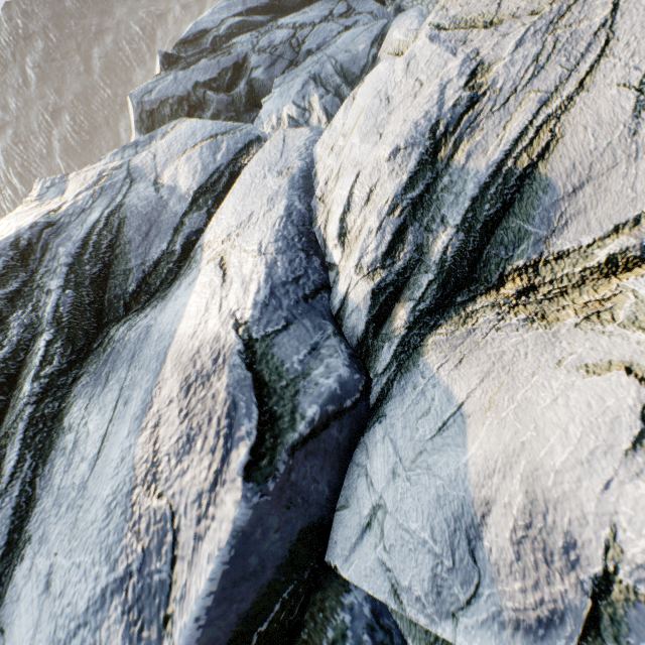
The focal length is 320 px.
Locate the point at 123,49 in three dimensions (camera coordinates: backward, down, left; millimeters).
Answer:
(-64375, -54417, 39731)

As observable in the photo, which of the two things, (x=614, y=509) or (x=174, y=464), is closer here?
(x=614, y=509)

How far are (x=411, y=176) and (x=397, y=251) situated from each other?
0.76m

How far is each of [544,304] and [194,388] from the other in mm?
3534

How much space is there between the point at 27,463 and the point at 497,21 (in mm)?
8581

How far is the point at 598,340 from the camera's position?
7.00 ft

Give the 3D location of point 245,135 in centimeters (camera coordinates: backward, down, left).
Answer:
(-803, -466, 192)

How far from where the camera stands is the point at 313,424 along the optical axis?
9.74 feet

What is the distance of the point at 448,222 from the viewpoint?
303cm

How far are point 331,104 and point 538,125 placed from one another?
318 inches

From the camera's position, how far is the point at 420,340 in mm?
3146

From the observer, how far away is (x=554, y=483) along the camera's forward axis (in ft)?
6.33

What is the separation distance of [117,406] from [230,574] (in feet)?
11.2

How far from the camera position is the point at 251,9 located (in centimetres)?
1576

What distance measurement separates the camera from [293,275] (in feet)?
13.7

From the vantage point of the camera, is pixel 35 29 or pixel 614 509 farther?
pixel 35 29

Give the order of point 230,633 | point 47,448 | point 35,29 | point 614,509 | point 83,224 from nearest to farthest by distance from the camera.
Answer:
point 614,509, point 230,633, point 47,448, point 83,224, point 35,29

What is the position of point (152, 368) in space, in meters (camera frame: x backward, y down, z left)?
(-4.57, 0.65, 2.41)

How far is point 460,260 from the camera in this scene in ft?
9.91

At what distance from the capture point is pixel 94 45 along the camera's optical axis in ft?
215

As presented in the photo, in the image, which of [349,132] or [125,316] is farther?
[125,316]

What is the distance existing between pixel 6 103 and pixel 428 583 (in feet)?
352

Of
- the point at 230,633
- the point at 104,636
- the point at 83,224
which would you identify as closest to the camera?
the point at 230,633
